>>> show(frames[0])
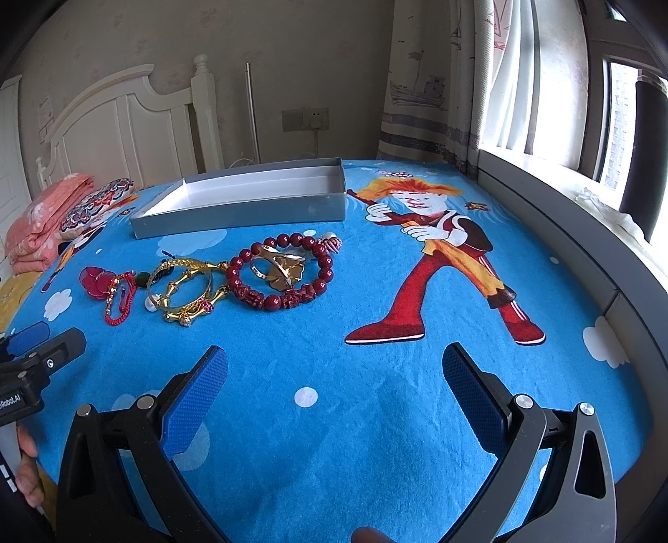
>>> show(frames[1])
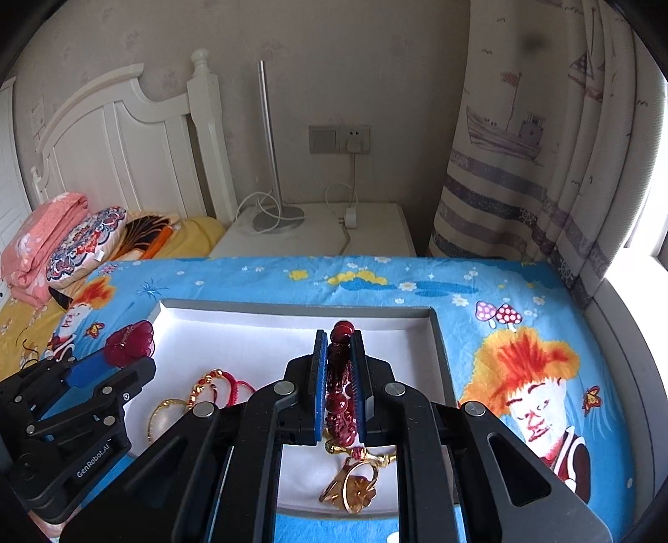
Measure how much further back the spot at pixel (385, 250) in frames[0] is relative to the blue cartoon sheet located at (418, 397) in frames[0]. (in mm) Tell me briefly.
Roughly 106 millimetres.
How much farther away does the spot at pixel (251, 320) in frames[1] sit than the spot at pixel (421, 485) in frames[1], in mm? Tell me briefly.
By about 205 millimetres.
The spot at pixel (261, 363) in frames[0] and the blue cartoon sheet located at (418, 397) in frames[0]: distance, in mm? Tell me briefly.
It's about 92 millimetres.
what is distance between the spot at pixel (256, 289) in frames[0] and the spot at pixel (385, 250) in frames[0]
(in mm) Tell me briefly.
Around 117 millimetres, point to point.
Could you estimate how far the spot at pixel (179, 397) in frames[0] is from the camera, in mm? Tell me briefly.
Roughly 68 millimetres.
